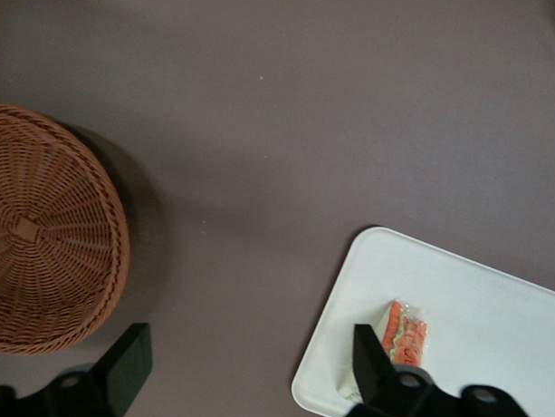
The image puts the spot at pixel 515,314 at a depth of 42.6 cm.
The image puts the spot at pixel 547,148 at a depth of 39.3 cm.
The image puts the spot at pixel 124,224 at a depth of 38.3 cm.
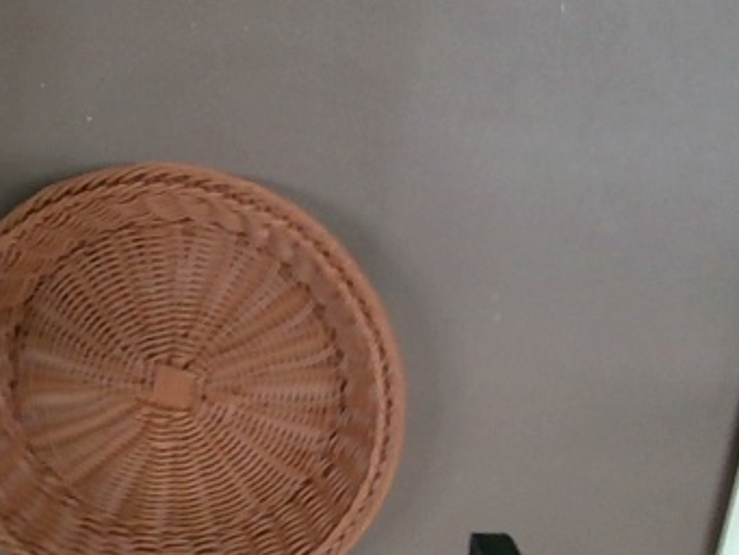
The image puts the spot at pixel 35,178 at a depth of 52.3 cm.
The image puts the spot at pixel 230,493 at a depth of 55.6 cm.
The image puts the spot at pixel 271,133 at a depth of 52.6 cm.
